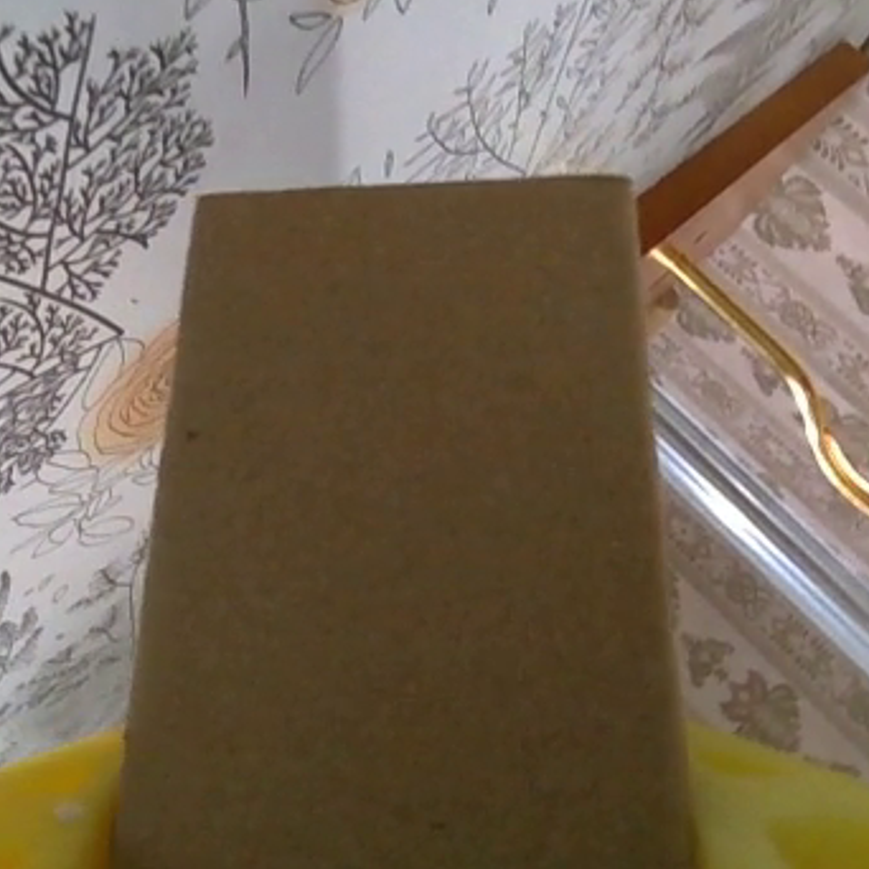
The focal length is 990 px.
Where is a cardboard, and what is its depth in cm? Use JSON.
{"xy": [405, 799], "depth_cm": 6.9}
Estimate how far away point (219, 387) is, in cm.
8.1
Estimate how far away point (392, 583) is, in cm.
7.5
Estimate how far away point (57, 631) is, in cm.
22.7
